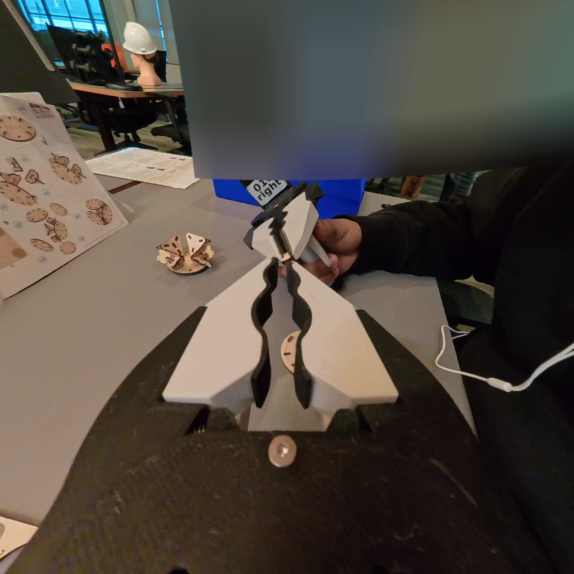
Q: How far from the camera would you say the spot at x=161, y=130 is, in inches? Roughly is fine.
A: 77 in
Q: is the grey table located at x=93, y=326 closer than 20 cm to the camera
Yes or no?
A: No
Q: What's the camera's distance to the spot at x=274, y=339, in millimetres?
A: 245 mm
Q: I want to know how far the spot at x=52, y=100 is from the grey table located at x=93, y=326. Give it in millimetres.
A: 311 mm
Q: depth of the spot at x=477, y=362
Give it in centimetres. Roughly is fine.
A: 23 cm
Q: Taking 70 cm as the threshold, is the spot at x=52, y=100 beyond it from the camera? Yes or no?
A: No
